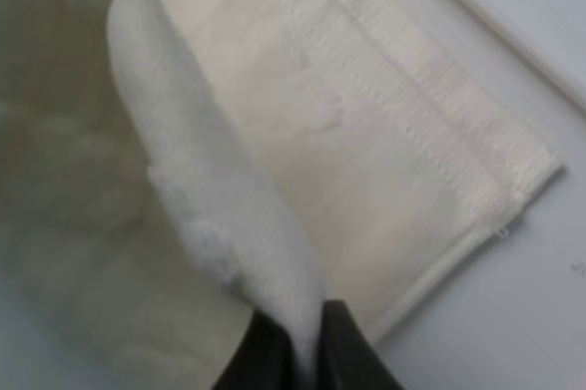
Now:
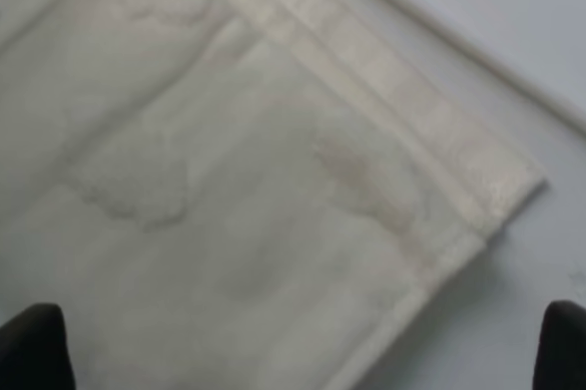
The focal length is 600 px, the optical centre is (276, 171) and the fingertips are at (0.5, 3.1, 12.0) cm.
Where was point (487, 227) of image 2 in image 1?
[509, 211]
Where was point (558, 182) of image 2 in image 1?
[577, 169]
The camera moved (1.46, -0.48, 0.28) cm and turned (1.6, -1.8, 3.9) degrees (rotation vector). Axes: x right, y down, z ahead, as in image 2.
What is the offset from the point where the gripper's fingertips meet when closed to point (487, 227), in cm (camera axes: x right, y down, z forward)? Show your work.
In image 1: (509, 211)
Lens distortion: small
With the camera's turn undone = (509, 211) rotated by (-1.6, 1.8, -3.9) degrees = (534, 212)
Disparity in x = 534 - 487 = 47 px
Pixels from centre = 534 - 276 = 258 px
Depth = (focal length * move right - pixels from centre * move ahead) / disparity = (600 * 1.46 - 258 * 0.28) / 47 = (876 - 72.24) / 47 = 803.76 / 47 = 17.1 cm
Right of the camera = (x - centre x) * depth / focal length = (487 - 276) * 17.1 / 600 = 6.0 cm
Down from the camera = (y - centre y) * depth / focal length = (227 - 171) * 17.1 / 600 = 1.6 cm
Offset = (right, down, depth) - fingertips = (6.0, 1.6, 17.1) - (0.5, 3.1, 12.0) = (5.5, -1.5, 5.1) cm
Between the fingers? no
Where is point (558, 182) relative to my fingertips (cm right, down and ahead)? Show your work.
In image 1: (577, 169)
Lens distortion: small
With the camera's turn undone = (577, 169) rotated by (-1.6, 1.8, -3.9) degrees = (601, 164)
Disparity in x = 601 - 558 = 43 px
Pixels from centre = 601 - 276 = 325 px
Depth = (focal length * move right - pixels from centre * move ahead) / disparity = (600 * 1.46 - 325 * 0.28) / 43 = (876 - 91) / 43 = 785 / 43 = 18.3 cm
Right of the camera = (x - centre x) * depth / focal length = (558 - 276) * 18.3 / 600 = 8.6 cm
Down from the camera = (y - centre y) * depth / focal length = (182 - 171) * 18.3 / 600 = 0.3 cm
Offset = (right, down, depth) - fingertips = (8.6, 0.3, 18.3) - (0.5, 3.1, 12.0) = (8.1, -2.8, 6.3) cm
Between the fingers? no
